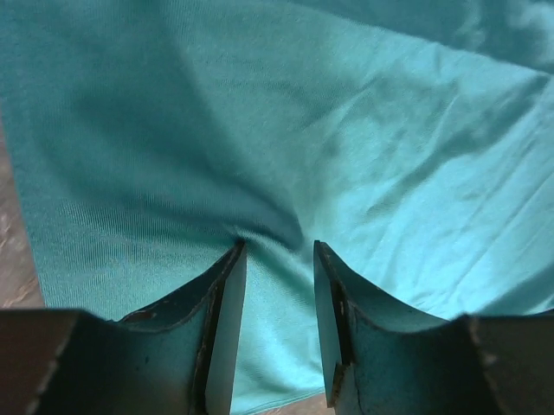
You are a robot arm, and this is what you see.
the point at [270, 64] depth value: 0.12 meters
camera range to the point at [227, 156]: 0.13 meters
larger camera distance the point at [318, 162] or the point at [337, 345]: The point at [318, 162]
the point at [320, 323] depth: 0.13 meters
